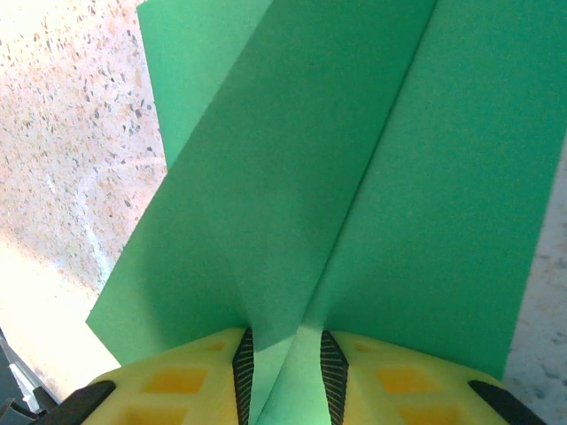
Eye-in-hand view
For the TCP to aim directly at the paper near 354,177, the required in-plane correction is 1 centimetre to the right and 5 centimetres up.
